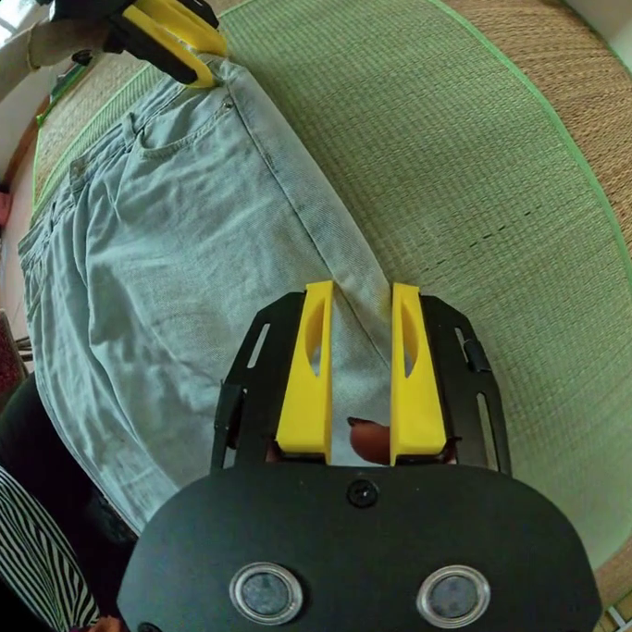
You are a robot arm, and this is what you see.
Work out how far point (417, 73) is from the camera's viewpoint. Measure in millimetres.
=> About 160 mm from the camera.
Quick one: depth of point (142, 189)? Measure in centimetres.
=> Maybe 21.8 cm.
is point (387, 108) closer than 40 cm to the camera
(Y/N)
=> Y
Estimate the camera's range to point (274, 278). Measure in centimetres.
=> It's about 19.5 cm away.
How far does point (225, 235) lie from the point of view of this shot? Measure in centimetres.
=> Depth: 20.3 cm.
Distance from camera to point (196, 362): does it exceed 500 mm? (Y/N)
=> N
